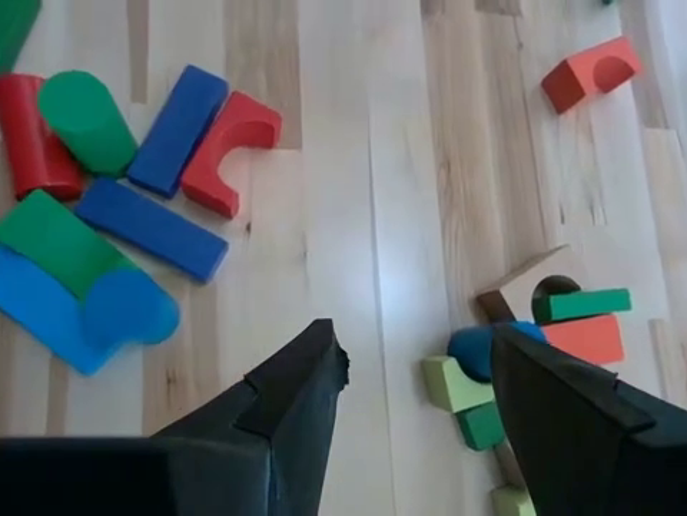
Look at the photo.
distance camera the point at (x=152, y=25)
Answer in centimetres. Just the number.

28.8

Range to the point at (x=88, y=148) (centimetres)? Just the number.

22.7

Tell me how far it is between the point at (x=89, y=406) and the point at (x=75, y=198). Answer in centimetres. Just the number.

10.8

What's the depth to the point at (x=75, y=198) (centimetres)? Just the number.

25.4

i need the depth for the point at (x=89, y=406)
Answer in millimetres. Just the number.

245

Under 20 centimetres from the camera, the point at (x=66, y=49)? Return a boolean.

False

